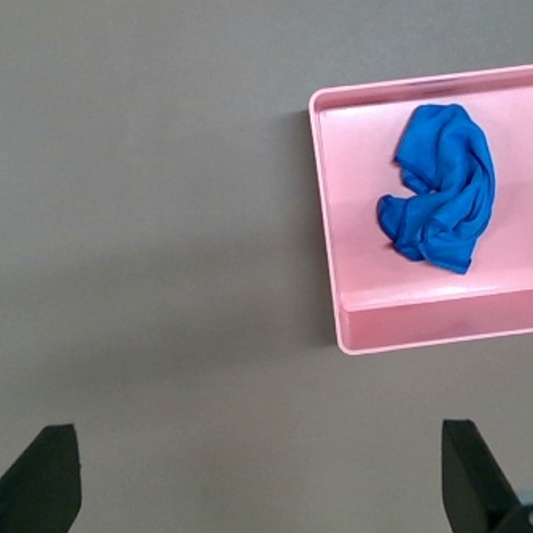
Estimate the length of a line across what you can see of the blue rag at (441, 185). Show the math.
Physical size ≈ 9.5 cm
Opposite edges: (401, 171), (492, 203)
Apparent size = √((492 − 401)² + (203 − 171)²) = 96 px
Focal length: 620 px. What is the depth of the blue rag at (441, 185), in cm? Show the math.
Depth = focal length × physical size ÷ apparent size = 620 × 9.5 ÷ 96 = 61.4 cm
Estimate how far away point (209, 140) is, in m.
0.630
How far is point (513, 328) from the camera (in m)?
0.570
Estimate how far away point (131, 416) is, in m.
0.667
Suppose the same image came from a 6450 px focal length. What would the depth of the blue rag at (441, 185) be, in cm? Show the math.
Depth = focal length × physical size ÷ apparent size = 6450 × 9.5 ÷ 96 = 638.3 cm
